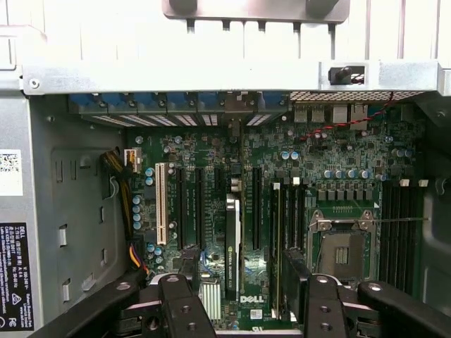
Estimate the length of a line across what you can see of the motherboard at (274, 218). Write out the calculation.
Actual size ≈ 31.4 cm
Opposite edges: (136, 235), (419, 201)
Size in the image = √((419 − 136)² + (235 − 201)²) = 285 px
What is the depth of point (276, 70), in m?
0.146
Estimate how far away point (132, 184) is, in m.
0.299
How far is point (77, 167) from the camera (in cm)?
20.3
